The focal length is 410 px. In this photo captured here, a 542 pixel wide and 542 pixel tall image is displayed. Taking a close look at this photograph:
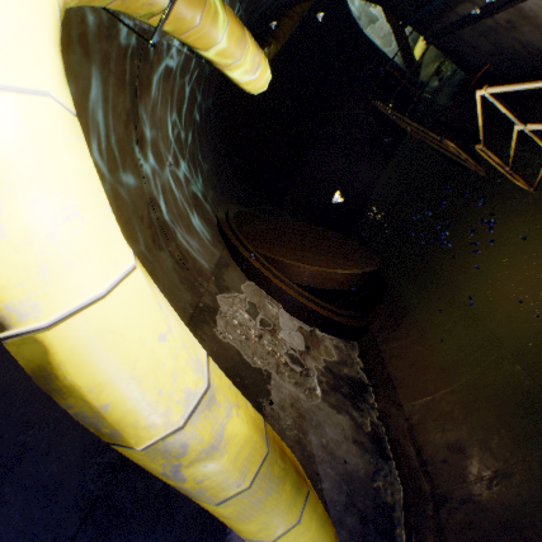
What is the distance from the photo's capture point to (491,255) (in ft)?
19.1

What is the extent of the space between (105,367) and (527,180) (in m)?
6.56

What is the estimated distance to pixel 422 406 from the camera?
4.67 metres

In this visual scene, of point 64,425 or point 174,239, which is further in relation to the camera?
point 174,239

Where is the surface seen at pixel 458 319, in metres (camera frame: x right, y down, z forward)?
(2.54, 0.66, 5.42)

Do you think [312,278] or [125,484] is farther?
[312,278]

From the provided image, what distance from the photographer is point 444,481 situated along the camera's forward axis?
375 centimetres

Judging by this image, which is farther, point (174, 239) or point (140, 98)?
point (174, 239)

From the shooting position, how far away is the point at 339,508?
3256mm

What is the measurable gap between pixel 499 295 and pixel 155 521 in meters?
4.75

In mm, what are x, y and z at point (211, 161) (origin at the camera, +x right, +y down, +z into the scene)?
(-1041, -1897, 7218)

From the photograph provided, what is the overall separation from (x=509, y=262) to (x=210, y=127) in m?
5.34

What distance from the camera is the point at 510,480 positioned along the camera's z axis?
136 inches

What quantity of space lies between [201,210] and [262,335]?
2.12 metres

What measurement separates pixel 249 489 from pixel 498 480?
306cm

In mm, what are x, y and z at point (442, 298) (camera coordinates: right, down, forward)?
(2562, 429, 6010)

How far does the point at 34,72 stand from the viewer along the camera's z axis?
98 centimetres

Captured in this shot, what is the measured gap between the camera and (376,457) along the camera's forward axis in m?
3.93

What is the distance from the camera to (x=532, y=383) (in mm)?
3908

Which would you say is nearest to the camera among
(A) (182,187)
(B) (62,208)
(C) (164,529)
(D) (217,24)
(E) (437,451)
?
(B) (62,208)

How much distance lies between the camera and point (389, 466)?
3.94 metres

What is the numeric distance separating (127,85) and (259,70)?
140 centimetres

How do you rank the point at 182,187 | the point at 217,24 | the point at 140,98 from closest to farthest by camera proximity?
the point at 217,24, the point at 140,98, the point at 182,187
